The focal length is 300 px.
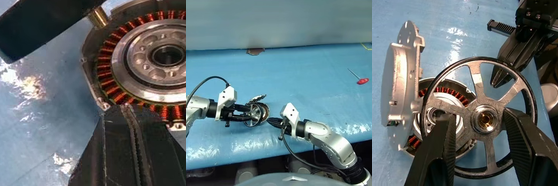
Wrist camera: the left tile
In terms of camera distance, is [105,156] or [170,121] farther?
[170,121]

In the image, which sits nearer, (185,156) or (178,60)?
(185,156)

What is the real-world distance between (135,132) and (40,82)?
14.4 centimetres

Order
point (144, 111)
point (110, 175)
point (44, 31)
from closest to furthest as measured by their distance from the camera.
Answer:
point (110, 175) → point (144, 111) → point (44, 31)

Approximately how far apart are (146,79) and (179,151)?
0.087m

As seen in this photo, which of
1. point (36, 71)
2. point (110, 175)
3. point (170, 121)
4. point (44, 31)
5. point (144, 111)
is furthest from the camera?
point (36, 71)

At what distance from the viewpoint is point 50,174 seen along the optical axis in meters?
0.171

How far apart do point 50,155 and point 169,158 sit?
11.7 cm

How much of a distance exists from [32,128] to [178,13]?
11.7cm

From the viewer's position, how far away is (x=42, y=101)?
0.202 m

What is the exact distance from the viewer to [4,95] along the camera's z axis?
0.212 m

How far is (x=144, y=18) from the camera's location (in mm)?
191

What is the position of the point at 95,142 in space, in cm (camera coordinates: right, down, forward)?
(0.1, 1.3, 7.8)

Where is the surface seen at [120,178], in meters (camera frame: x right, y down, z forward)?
(0.006, 0.018, 0.065)

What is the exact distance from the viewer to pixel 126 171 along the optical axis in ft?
0.219

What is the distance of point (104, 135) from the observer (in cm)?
7.7

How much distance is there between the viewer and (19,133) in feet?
0.625

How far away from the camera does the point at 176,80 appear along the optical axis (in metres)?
0.153

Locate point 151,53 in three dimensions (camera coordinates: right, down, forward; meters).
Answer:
(0.033, -0.023, 0.169)

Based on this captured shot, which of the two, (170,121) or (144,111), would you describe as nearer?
(144,111)

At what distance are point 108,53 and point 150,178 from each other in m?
0.122

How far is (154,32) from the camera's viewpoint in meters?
0.176

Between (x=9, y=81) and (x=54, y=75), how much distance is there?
3.5 cm
